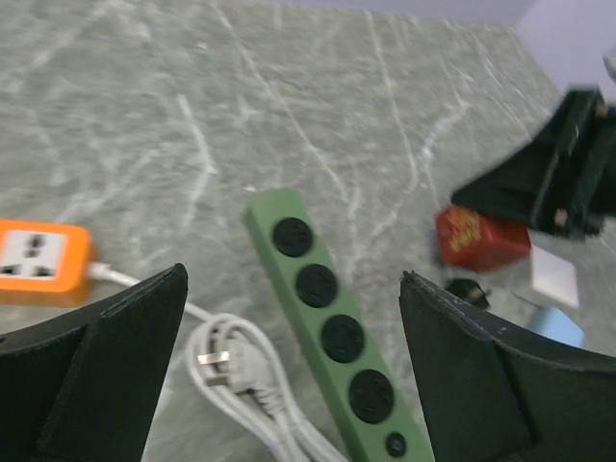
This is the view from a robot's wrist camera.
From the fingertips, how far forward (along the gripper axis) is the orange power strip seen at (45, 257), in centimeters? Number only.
6.0
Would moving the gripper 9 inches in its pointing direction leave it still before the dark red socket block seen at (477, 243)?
Nope.
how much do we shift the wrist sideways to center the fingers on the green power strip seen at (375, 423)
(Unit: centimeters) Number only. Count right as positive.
5.4
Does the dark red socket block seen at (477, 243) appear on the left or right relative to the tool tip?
right
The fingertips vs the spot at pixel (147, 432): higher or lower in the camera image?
Higher.
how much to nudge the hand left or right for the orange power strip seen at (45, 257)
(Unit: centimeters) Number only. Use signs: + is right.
-16.7
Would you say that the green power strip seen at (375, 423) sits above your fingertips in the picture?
Nope.
